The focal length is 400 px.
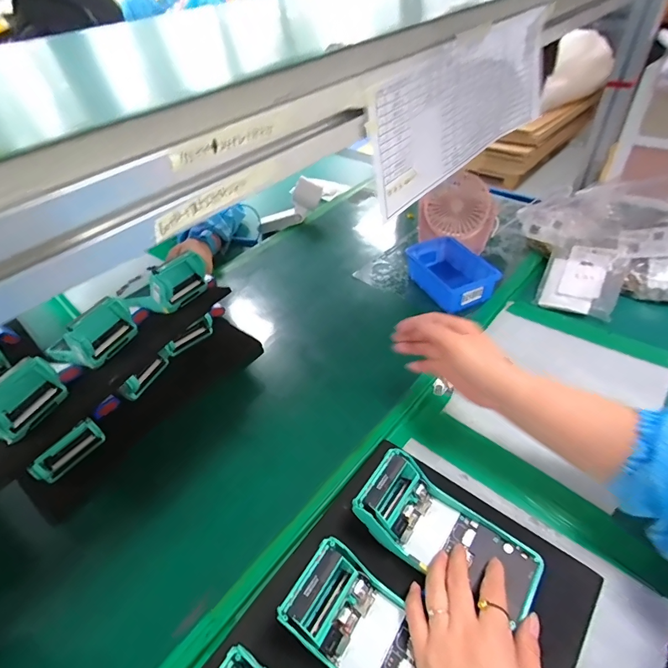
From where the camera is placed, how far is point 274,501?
63.0 centimetres

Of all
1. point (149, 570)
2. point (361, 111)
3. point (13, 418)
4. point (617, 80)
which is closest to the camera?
point (361, 111)

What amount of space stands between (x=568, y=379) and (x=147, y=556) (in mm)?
658

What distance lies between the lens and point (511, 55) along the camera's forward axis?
1.329 ft

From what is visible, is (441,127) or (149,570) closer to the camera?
(441,127)

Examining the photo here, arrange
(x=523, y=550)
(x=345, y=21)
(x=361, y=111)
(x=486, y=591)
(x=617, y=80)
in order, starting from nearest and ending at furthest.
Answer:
(x=361, y=111)
(x=486, y=591)
(x=523, y=550)
(x=617, y=80)
(x=345, y=21)

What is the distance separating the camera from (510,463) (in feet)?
1.547

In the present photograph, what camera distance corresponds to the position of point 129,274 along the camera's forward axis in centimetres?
85.2

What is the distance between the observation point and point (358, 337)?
69.1 centimetres

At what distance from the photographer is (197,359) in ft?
2.081

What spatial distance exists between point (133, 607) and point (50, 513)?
0.149 meters

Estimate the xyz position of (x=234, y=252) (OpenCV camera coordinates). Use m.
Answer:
(-0.228, -0.186, 0.912)

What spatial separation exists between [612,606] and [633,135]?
27.42 inches

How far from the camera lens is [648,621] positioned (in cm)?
35.7

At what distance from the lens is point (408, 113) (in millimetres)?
307

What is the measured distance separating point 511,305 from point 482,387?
30.8 centimetres

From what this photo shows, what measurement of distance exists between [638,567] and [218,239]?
0.820 metres

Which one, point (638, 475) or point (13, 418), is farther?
point (13, 418)

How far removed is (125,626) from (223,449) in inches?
9.47

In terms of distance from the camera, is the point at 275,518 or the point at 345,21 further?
the point at 345,21

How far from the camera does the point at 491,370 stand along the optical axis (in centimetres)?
41.3

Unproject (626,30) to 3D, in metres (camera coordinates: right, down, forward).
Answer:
(0.502, -0.520, 0.680)

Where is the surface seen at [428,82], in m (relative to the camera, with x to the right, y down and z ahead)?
(0.075, -0.199, 0.314)
